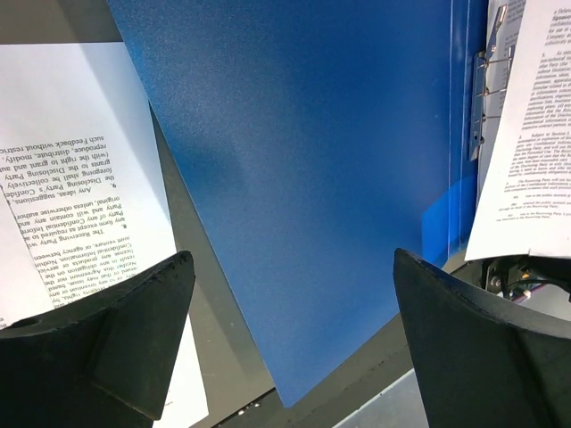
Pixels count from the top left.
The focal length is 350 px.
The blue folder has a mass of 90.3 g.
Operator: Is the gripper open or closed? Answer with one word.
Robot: Open
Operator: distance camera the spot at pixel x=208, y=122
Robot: Approximately 7.2in.
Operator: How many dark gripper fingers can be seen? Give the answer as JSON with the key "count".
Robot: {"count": 2}
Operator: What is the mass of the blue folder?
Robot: The blue folder has a mass of 90.3 g.
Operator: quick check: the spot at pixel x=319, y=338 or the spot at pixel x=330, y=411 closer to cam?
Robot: The spot at pixel x=319, y=338 is in front.
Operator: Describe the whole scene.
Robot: A large blue folder lies at an angle across the middle of the view, with a metal clip mechanism near its right side. White sheets of printed text are on the left and at the upper right. Two dark gripper fingers reach in from the bottom of the picture.
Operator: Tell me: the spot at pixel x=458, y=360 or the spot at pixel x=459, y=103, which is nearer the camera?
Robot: The spot at pixel x=458, y=360 is nearer the lens.
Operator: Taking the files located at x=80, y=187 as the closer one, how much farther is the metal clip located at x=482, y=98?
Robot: The gap is 4.6in.
